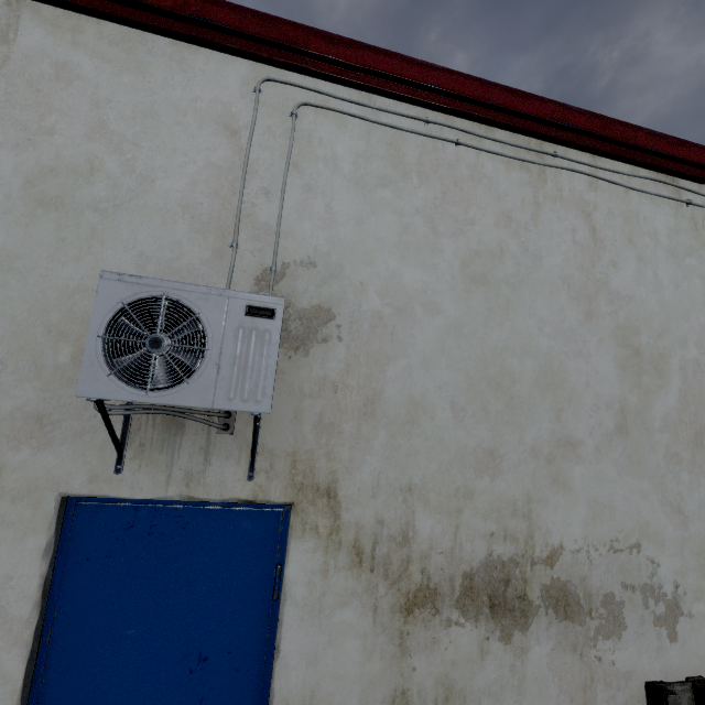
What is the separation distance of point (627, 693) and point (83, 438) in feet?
11.8

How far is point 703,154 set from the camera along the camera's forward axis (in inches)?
109

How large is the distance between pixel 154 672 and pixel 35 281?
2.09m

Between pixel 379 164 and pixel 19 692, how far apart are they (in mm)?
3327

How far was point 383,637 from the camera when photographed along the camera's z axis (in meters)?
1.98

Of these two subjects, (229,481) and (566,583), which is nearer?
(229,481)

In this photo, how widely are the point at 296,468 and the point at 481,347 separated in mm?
1379

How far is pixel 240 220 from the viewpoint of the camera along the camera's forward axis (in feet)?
6.75

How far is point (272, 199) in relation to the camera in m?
2.11

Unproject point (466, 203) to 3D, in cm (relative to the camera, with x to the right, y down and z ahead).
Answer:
(77, -101, 238)

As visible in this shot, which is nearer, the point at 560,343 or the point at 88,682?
the point at 88,682

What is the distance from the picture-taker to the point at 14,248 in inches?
71.1

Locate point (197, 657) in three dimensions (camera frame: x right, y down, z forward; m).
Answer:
(-0.81, 1.59, 1.84)

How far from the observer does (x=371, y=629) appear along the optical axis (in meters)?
1.97

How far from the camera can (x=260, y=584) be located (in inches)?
76.4

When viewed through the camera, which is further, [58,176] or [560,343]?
[560,343]

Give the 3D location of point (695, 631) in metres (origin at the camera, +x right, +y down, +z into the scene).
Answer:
(2.34, 1.90, 2.40)

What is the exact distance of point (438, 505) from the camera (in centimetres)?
212

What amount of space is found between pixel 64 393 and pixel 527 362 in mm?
2687

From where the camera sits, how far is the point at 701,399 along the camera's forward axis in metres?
2.63

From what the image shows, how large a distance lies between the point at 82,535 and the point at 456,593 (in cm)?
207
